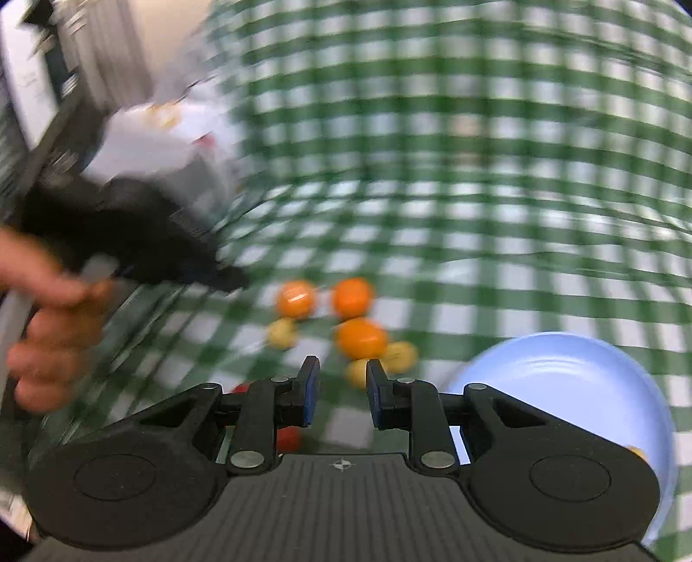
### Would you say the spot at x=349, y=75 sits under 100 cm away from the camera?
yes

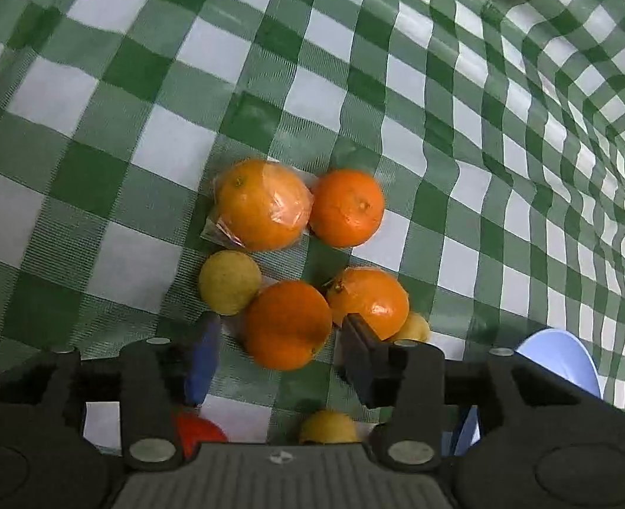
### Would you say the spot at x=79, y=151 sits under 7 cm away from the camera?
no

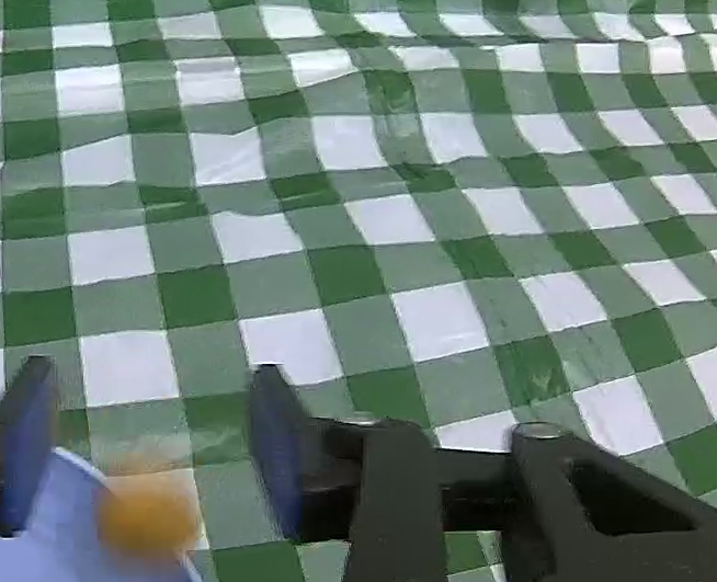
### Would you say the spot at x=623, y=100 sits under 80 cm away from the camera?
yes

